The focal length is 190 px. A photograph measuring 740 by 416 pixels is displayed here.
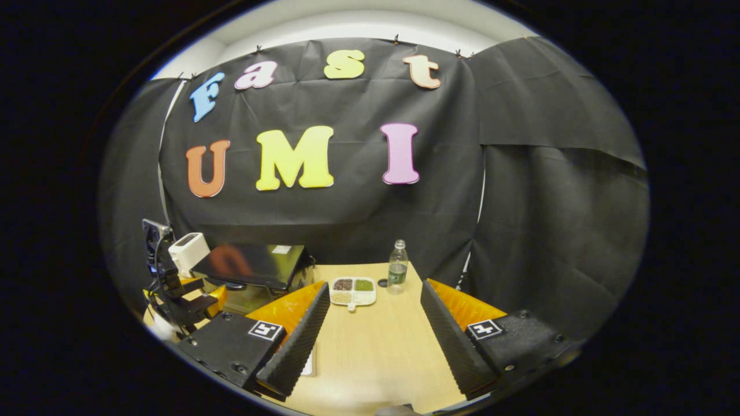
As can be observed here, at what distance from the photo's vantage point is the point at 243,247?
507 mm

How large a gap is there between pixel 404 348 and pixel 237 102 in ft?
4.119

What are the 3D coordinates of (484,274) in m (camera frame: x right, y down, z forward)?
(0.578, 0.363, 0.763)

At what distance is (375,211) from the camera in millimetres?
787

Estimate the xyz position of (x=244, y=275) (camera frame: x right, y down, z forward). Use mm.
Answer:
(-324, 186, 366)

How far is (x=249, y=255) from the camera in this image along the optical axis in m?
0.468

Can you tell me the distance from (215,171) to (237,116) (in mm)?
313

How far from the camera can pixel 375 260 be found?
0.849m

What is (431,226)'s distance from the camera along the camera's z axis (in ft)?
2.750

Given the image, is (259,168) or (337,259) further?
(337,259)

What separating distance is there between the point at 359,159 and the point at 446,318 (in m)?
0.732

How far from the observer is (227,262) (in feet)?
1.349

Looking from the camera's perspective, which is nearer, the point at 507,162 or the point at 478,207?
the point at 507,162

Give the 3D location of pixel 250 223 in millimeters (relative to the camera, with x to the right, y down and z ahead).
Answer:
(-542, 61, 701)

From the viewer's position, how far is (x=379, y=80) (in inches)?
25.50

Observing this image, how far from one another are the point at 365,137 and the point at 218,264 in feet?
2.501

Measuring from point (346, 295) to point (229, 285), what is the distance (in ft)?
1.225

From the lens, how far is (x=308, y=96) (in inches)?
24.95

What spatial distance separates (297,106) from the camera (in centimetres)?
64.1

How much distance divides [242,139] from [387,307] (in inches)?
37.68

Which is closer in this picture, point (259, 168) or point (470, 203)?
point (259, 168)
